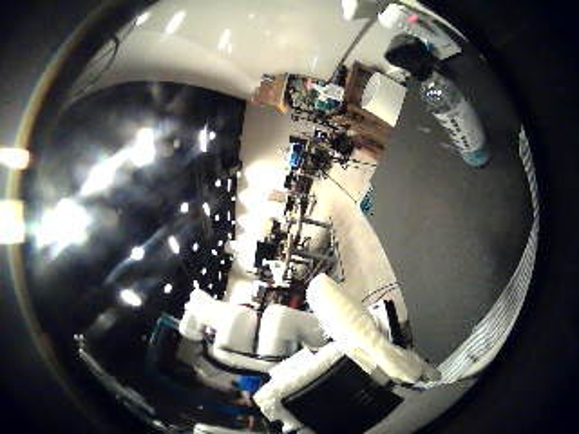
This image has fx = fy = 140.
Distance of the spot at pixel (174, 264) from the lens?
330 cm
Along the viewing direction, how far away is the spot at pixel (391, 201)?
33 cm
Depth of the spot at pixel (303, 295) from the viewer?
224 cm
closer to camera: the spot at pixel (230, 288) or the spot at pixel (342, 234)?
The spot at pixel (342, 234)
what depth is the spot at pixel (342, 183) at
267 cm
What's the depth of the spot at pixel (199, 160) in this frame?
349 cm
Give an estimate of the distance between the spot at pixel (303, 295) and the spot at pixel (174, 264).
397 cm
